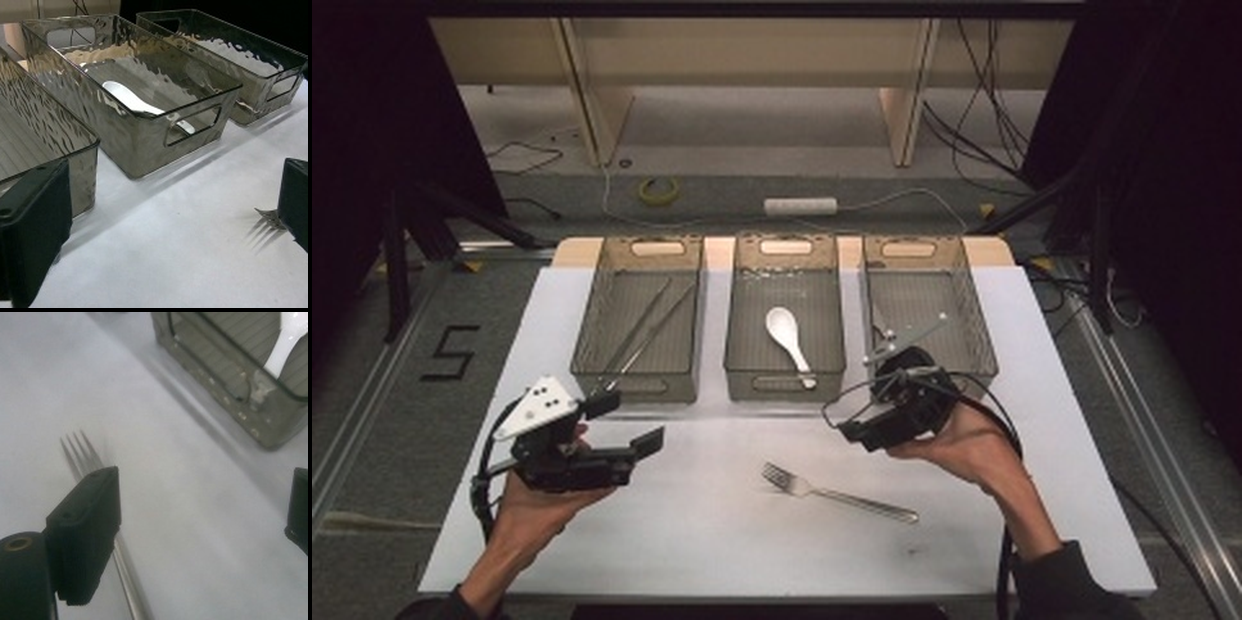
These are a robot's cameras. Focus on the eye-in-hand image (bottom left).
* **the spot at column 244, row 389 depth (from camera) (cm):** 17
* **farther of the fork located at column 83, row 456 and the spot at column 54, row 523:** fork located at column 83, row 456
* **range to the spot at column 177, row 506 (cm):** 21
